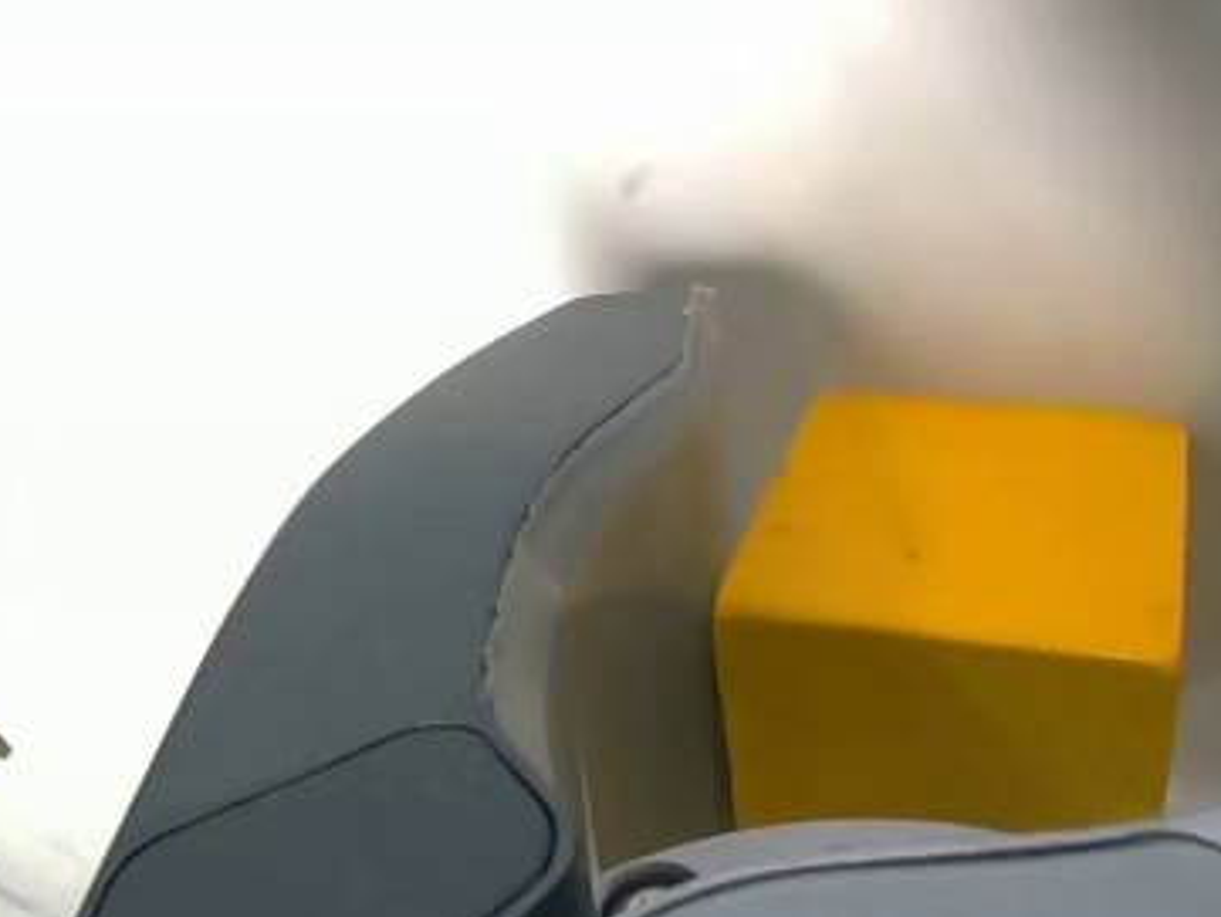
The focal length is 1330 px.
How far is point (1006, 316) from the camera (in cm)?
13.9
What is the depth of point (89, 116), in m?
0.165
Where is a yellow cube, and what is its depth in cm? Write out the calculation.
Location: (965, 610)
Endpoints: (718, 607), (1185, 614)
Apparent size = sqrt((1185 - 718)**2 + (614 - 607)**2) = 467 px
Actual size ~ 4.0 cm
Depth = focal length * actual size / apparent size = 1330 * 4.0 / 467 = 11.4 cm
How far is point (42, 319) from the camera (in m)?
0.187
